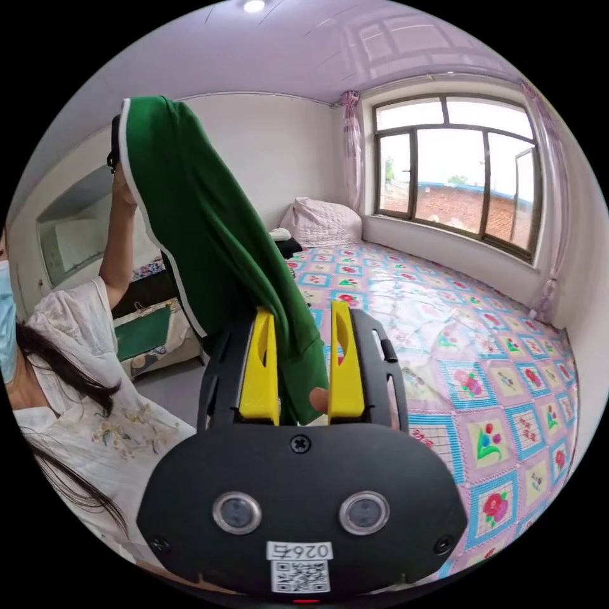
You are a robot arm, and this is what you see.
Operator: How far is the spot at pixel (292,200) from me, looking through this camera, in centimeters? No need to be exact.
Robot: 214 cm
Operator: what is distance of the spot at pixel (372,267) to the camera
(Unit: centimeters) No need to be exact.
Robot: 148 cm
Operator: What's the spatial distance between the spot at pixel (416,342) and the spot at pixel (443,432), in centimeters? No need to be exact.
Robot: 42 cm
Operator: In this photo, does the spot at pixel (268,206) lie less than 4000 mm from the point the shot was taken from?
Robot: yes
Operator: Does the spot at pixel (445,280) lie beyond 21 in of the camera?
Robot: yes
